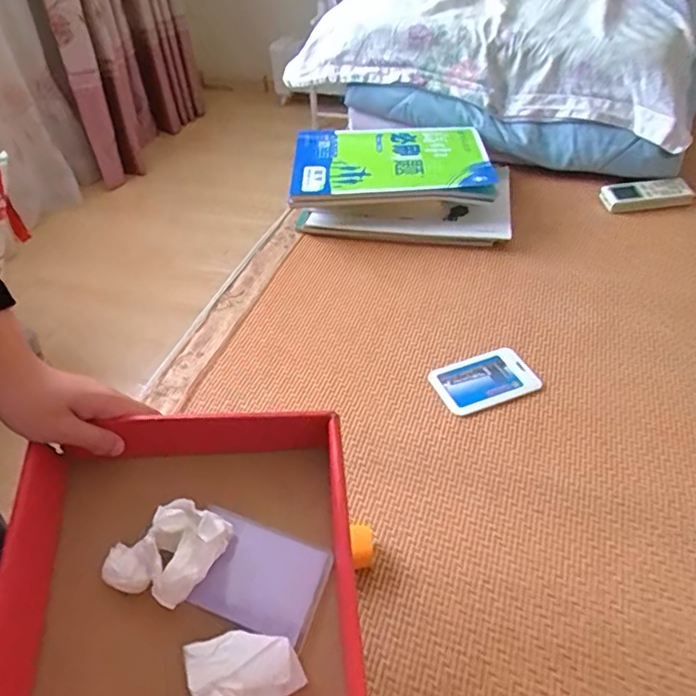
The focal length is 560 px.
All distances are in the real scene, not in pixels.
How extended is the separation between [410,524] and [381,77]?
75.9 cm

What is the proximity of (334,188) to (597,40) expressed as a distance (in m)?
0.467

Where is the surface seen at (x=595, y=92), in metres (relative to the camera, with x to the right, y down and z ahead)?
(0.378, -0.392, 0.855)

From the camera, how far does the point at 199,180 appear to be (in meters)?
2.095

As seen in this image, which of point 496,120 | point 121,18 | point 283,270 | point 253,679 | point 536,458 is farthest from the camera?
point 121,18

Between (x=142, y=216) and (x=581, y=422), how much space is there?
1.811 meters

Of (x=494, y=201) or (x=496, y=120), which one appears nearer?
(x=494, y=201)

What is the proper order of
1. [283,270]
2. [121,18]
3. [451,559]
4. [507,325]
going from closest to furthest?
[451,559] → [507,325] → [283,270] → [121,18]

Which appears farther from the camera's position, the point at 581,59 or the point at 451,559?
the point at 581,59

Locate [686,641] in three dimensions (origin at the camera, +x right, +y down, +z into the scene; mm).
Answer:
(256, 222, 439)

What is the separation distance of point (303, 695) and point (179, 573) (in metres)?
0.106

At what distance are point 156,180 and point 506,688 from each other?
82.27 inches

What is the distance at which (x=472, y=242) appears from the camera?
0.811m

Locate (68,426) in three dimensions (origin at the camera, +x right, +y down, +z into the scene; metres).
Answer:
(-0.197, 0.055, 0.386)

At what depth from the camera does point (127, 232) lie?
1999mm

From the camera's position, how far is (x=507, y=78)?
0.896 m

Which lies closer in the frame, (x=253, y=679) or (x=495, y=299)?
(x=253, y=679)

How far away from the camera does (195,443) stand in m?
0.422

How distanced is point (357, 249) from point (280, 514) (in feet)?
1.600

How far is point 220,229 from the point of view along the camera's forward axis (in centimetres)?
180.5

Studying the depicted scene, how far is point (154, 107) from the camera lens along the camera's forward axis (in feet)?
6.985

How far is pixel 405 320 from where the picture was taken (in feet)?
2.290

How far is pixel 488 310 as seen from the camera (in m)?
0.702
